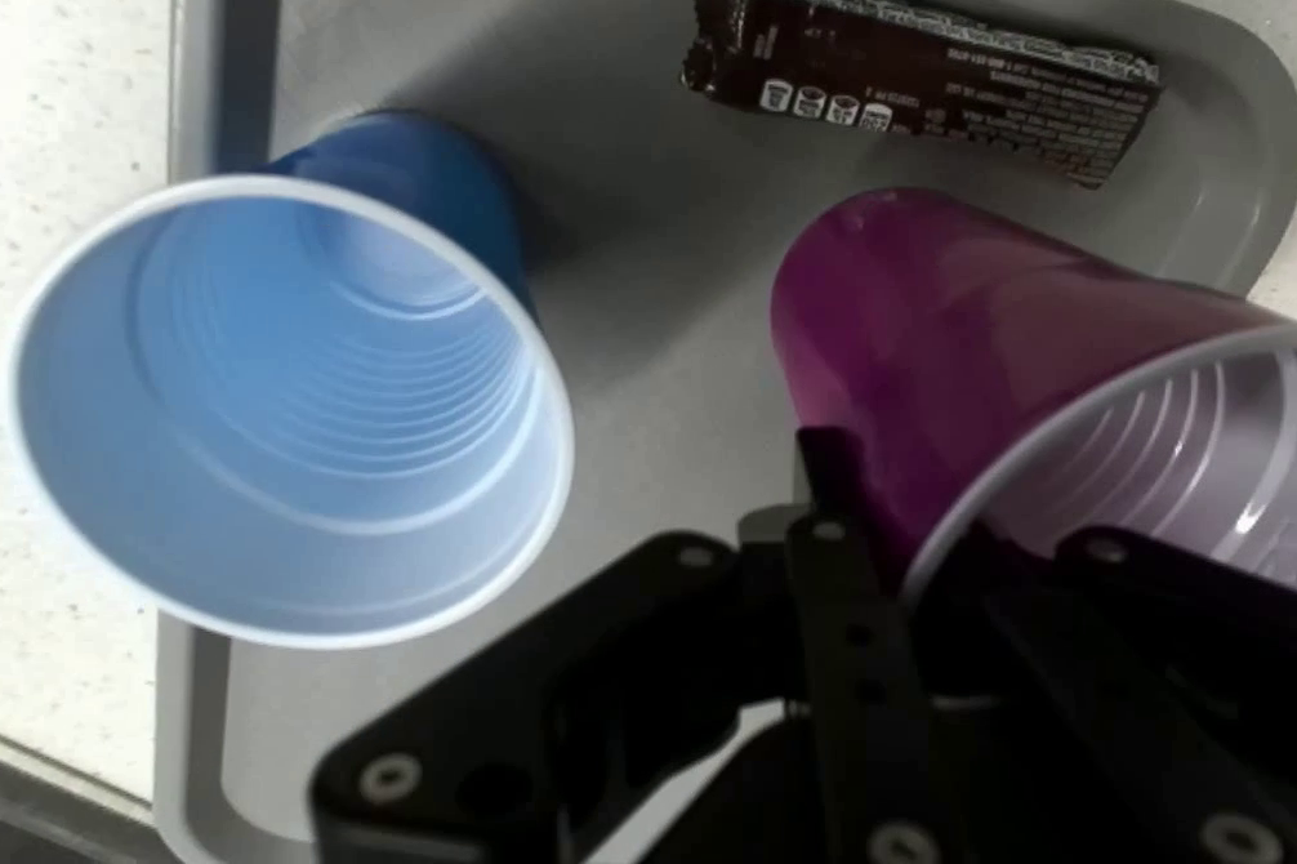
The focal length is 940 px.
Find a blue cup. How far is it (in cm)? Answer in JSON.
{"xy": [290, 397], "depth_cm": 22.5}
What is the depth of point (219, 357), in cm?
21.1
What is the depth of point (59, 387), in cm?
16.0
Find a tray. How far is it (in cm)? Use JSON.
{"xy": [520, 34], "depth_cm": 24.1}
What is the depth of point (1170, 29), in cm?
24.3
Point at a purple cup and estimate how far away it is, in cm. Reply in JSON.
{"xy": [1064, 395], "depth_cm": 11.6}
